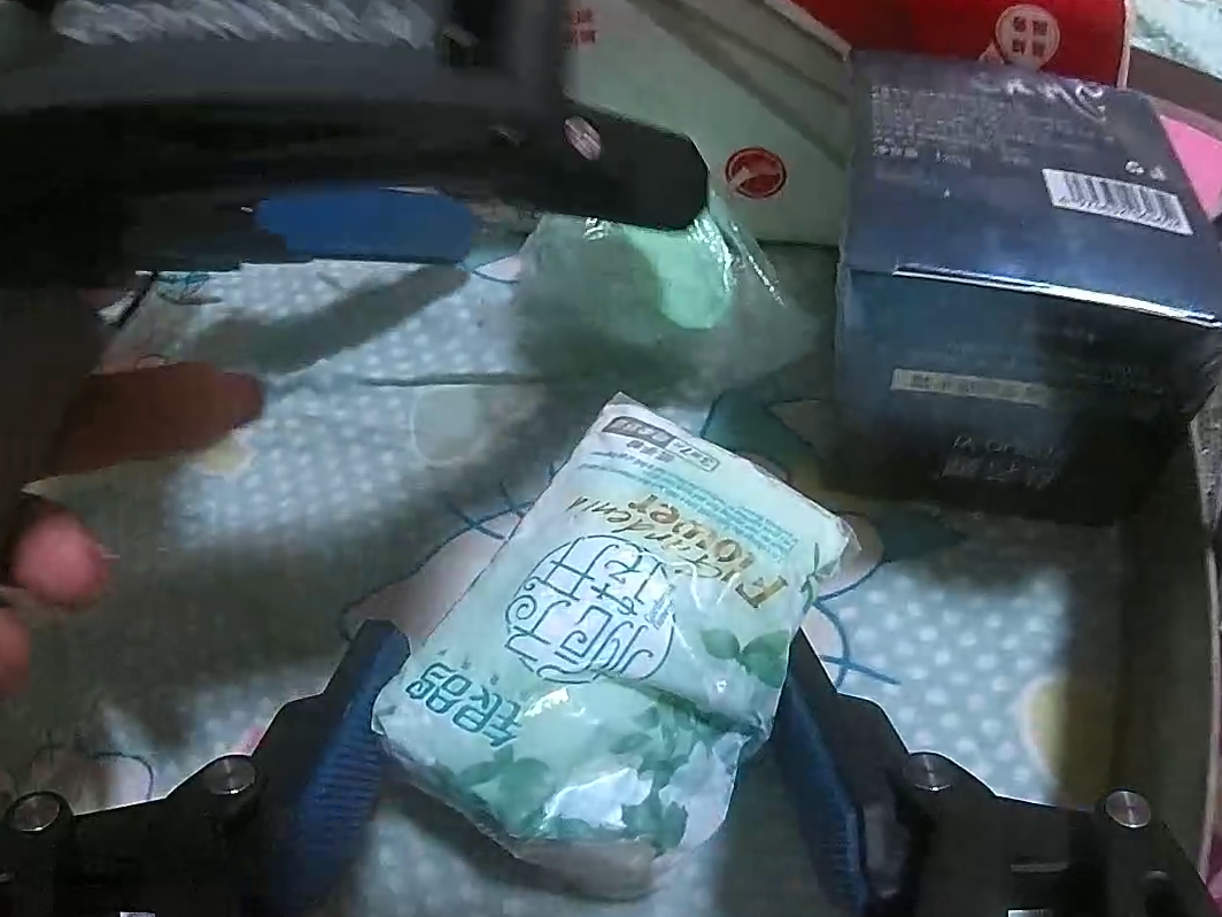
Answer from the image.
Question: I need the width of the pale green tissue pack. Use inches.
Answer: About 1.9 in

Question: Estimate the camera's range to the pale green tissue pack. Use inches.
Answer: About 3.6 in

